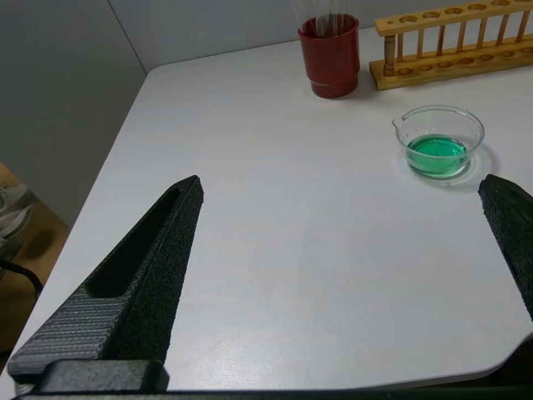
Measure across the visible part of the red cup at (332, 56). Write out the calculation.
Physical size ≈ 9.2 cm
Endpoints: (328, 29), (338, 96)
Size in pixels = √((338 − 328)² + (96 − 29)²) = 68 px
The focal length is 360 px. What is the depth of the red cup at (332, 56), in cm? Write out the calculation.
Distance = focal length × physical size / size in pixels = 360 × 9.2 / 68 = 48.7 cm
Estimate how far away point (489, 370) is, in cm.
24.7
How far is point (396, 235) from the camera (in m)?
0.335
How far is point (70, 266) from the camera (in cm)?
36.7
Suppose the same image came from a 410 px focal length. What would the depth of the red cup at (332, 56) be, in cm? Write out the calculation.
Distance = focal length × physical size / size in pixels = 410 × 9.2 / 68 = 55.5 cm
